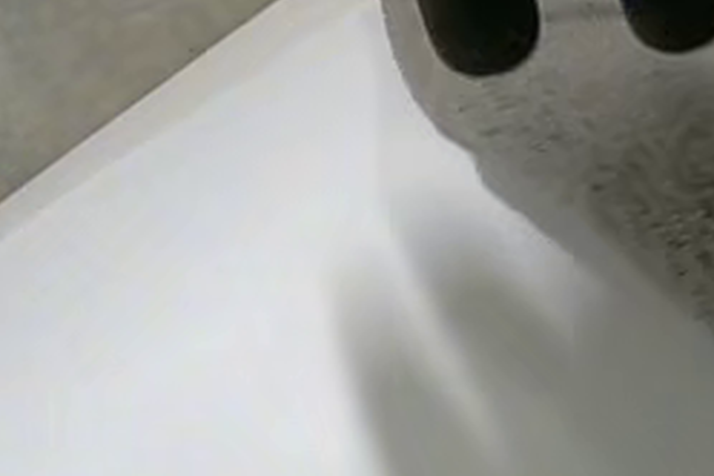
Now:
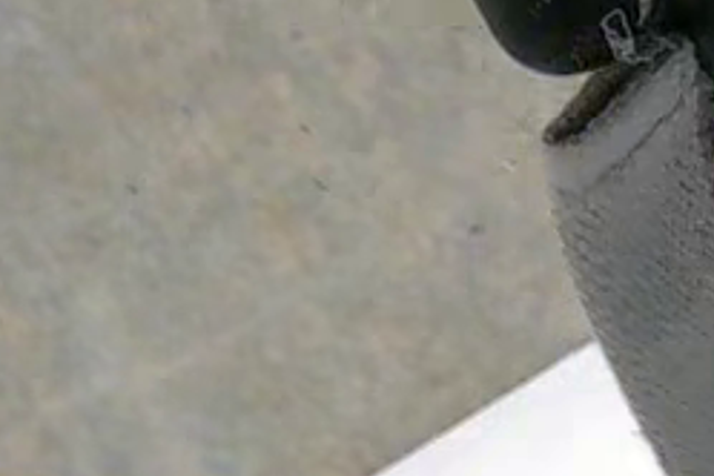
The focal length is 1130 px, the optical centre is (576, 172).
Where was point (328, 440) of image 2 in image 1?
[142, 21]
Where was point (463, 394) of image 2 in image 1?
out of view
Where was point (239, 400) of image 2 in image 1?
out of view
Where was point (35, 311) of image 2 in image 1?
out of view
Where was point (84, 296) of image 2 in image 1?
out of view
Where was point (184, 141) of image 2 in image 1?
out of view
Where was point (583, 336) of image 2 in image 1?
out of view
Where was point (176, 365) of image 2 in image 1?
out of view
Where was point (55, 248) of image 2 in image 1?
out of view
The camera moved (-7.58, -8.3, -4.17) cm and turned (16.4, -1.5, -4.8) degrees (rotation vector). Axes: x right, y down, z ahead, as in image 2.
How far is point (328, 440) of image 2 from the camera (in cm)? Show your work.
Same point in image 1: (142, 21)
Lens distortion: small
Without the rotation = (142, 21) rotated by (-16.4, 1.5, 4.8) degrees = (177, 312)
Parallax in x = 177 − 328 = -151 px
Pixels from centre = 177 − 576 = -399 px
Depth = (focal length × move right − pixels from centre × move ahead) ÷ parallax = (1130 × (-7.58) − (-399) × (-4.17)) ÷ (-151) = (-8565.4 − 1663.83) ÷ (-151) = -10229.23 ÷ (-151) = 67.7 cm
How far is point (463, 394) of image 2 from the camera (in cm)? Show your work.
Same point in image 1: out of view, so can't triangulate
Depth ≈ 69.4 cm
